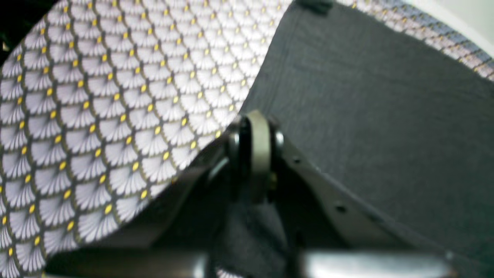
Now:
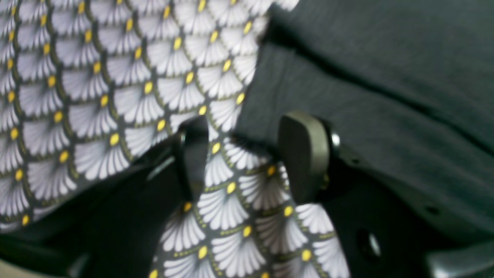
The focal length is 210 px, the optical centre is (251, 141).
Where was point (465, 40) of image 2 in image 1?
[368, 134]
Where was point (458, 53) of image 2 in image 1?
[362, 147]
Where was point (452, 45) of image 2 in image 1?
[357, 140]
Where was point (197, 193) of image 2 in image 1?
on the gripper
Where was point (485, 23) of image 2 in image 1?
[385, 118]
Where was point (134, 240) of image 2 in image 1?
on the gripper
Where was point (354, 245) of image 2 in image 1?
on the gripper
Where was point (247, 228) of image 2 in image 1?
out of view
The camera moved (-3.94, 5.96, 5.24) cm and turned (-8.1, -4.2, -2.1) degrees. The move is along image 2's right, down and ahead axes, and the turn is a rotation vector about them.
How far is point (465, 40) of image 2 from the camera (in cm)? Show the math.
Match in image 1: (368, 134)
Lens distortion: too large to triangulate
Depth ≈ 19.9 cm
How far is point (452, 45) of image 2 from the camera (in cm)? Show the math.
Match in image 1: (357, 140)
Lens distortion: small
With the camera's turn undone = (357, 140) rotated by (8.1, 4.2, 2.1) degrees = (379, 114)
Parallax in x = 379 - 452 = -73 px
Pixels from centre = 379 - 251 = 128 px
Depth = (focal length * move right - pixels from centre * move ahead) / parallax = (210 * (-3.94) - 128 * 5.24) / (-73) = (-827.4 - 670.72) / (-73) = -1498.12 / (-73) = 20.5 cm
